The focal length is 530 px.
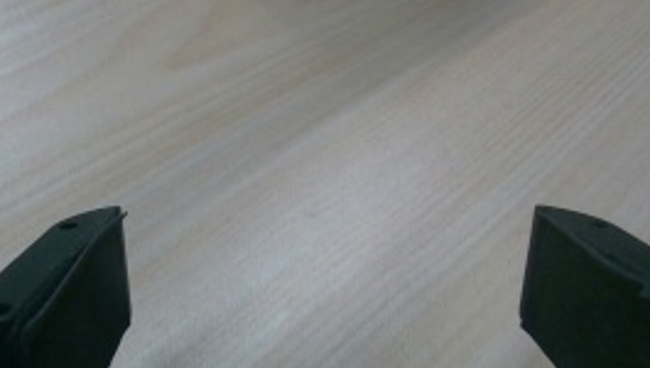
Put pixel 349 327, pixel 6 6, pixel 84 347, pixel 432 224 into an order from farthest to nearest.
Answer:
pixel 6 6 → pixel 432 224 → pixel 349 327 → pixel 84 347

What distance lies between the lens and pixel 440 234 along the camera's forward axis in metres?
0.149

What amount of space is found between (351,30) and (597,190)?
0.315 ft

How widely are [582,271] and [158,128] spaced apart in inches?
4.70

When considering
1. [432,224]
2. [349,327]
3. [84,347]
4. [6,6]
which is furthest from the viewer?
[6,6]

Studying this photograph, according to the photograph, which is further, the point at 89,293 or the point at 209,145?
the point at 209,145

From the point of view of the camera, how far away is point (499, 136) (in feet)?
0.569

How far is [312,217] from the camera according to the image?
0.146 m

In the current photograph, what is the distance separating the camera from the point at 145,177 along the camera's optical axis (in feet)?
0.479

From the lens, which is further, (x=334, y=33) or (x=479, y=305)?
(x=334, y=33)

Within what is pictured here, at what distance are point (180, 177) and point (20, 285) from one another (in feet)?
0.268

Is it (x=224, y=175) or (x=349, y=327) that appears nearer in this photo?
(x=349, y=327)

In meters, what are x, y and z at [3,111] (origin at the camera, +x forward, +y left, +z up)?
(0.152, 0.096, 0.022)

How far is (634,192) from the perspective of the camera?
0.167 meters

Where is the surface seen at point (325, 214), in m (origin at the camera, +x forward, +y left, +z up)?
(0.147, 0.000, -0.009)

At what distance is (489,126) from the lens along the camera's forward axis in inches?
6.90

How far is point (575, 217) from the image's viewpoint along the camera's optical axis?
9.2cm

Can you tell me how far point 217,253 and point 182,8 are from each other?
10.0cm

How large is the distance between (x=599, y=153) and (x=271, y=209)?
107 millimetres

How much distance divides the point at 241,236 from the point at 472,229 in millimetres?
64

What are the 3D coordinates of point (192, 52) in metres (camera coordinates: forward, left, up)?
(0.177, 0.045, 0.044)

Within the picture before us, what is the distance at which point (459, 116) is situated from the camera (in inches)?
6.93

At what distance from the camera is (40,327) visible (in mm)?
64
